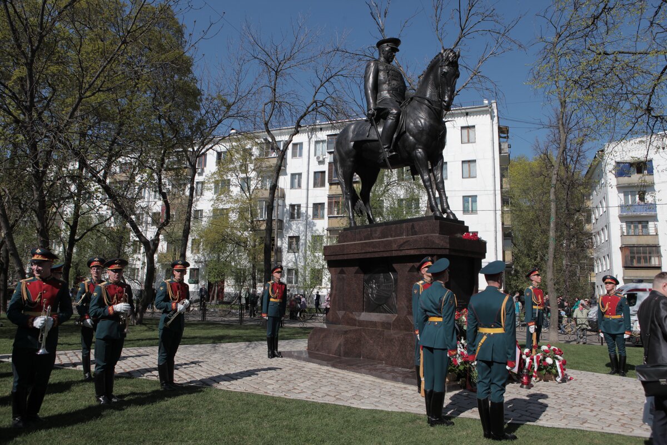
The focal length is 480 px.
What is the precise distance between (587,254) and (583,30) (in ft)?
128

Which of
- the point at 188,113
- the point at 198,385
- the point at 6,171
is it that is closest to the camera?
the point at 198,385

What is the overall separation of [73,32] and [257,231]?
91.8 ft

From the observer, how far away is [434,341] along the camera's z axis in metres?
5.89

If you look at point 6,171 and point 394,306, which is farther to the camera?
point 6,171

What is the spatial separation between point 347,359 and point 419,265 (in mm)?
2501

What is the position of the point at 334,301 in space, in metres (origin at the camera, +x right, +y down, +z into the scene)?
(0.03, 1.79, 10.74)

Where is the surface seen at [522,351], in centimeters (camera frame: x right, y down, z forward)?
(391, 267, 985)

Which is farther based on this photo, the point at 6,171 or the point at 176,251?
the point at 176,251

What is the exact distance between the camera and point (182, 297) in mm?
8016

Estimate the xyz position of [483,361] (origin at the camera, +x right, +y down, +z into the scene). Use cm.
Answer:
(173, 160, 548)

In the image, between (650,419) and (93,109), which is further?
(93,109)

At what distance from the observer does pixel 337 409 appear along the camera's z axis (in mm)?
6398

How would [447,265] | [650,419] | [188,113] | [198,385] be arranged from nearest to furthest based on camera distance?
[650,419], [447,265], [198,385], [188,113]

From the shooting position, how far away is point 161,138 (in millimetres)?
18172

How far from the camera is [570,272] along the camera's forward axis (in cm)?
3834

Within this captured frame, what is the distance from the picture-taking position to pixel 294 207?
46.9m

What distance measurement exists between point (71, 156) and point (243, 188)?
33416mm

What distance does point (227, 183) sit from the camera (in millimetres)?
41562

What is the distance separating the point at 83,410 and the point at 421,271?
529 centimetres

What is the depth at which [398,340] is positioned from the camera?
874 cm

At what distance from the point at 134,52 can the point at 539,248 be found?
36.9m

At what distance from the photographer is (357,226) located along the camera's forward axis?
36.3 ft
